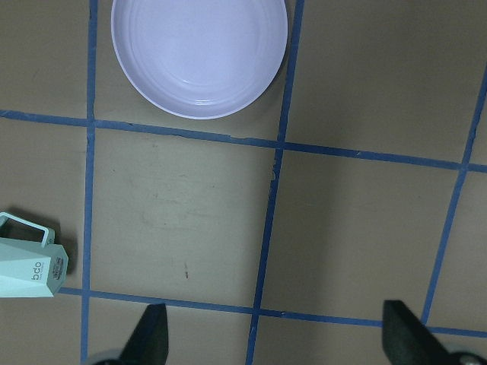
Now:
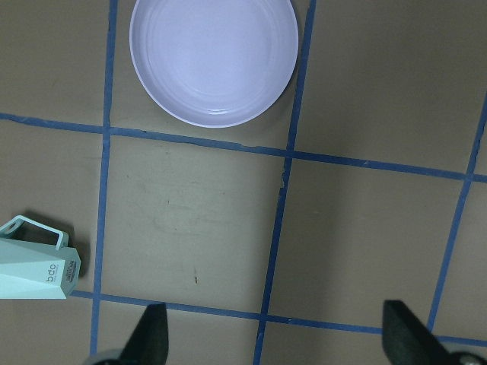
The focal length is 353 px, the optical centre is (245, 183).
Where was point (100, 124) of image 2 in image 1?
[84, 117]
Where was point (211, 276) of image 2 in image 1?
[203, 271]
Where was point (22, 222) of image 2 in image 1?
[6, 219]
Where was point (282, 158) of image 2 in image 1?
[273, 150]
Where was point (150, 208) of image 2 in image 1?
[138, 203]
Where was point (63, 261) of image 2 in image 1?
[49, 258]
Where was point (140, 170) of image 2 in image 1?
[126, 164]
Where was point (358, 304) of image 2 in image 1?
[351, 297]
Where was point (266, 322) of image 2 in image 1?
[259, 316]
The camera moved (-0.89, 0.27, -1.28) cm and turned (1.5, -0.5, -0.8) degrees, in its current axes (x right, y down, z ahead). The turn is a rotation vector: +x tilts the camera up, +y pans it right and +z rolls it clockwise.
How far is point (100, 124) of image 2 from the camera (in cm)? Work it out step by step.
Same point in image 1: (84, 117)
Lens distortion: small
Corrected for the turn = (84, 117) rotated by (-1.5, 0.5, 0.8) degrees = (89, 125)
Disparity in x = 89 - 100 = -11 px
Pixels from centre = 89 - 245 = -156 px
Depth = (focal length * move right - pixels from centre * move ahead) / disparity = (353 * (-0.89) - (-156) * (-1.28)) / (-11) = (-314.17 - 199.68) / (-11) = -513.85 / (-11) = 46.7 cm
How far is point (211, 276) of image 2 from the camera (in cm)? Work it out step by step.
Same point in image 1: (203, 271)
Lens distortion: small
Corrected for the turn = (203, 271) rotated by (-1.5, 0.5, 0.8) degrees = (205, 280)
Disparity in x = 205 - 211 = -6 px, too small to triangulate
Depth: about 50.1 cm
